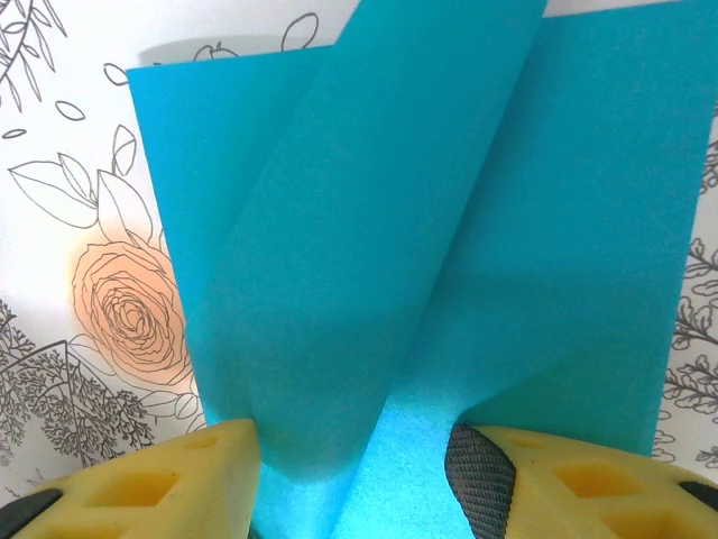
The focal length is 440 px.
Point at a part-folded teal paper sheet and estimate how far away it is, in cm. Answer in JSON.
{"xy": [427, 216], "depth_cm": 7.1}
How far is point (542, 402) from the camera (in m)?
0.08
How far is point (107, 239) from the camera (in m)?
0.10
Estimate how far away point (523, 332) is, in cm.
7.5
